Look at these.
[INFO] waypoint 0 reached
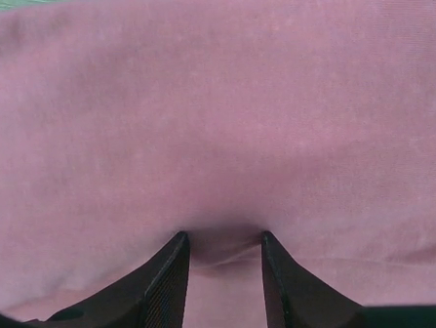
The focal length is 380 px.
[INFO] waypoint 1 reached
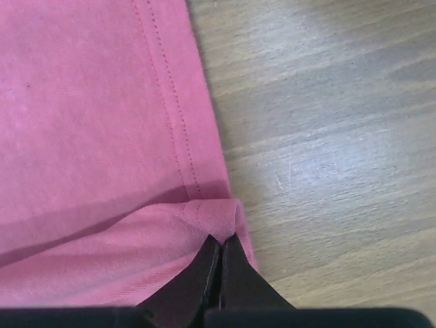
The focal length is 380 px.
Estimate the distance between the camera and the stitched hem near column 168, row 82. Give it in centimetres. 15.6
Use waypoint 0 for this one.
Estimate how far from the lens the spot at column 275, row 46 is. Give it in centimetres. 14.1
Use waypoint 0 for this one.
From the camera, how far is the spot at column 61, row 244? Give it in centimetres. 16.3
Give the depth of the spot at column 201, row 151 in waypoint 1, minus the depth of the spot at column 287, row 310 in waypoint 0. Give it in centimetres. 8.7
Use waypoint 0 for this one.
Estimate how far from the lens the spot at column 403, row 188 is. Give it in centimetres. 14.7
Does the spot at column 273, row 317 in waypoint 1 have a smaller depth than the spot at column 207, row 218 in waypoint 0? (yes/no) yes
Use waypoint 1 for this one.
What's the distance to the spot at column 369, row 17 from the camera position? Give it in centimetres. 15.2
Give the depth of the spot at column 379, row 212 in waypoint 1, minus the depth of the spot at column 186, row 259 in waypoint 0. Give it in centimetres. 3.9
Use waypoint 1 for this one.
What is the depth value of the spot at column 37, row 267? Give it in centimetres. 17.4
